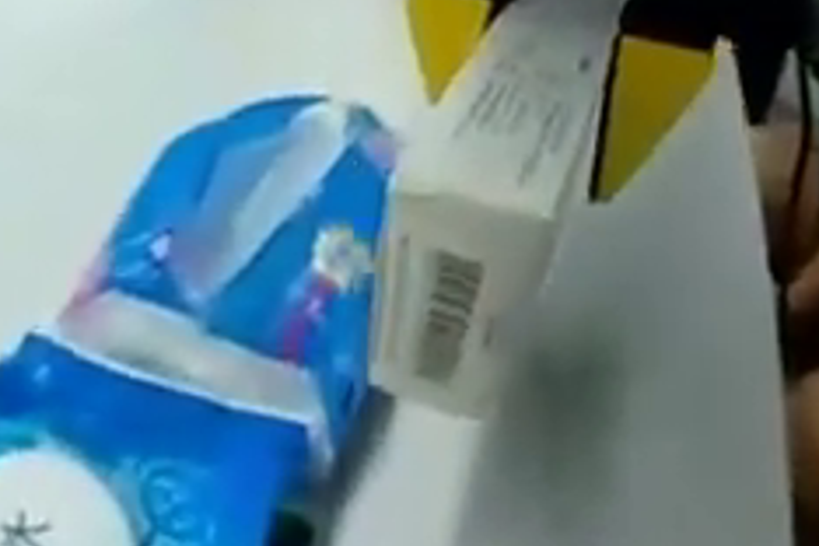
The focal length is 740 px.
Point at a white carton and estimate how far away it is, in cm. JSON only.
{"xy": [491, 169], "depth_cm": 12.2}
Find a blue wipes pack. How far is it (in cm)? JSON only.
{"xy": [103, 481], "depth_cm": 17.3}
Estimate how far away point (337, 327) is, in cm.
22.1
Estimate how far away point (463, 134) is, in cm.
12.7
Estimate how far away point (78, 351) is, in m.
0.191
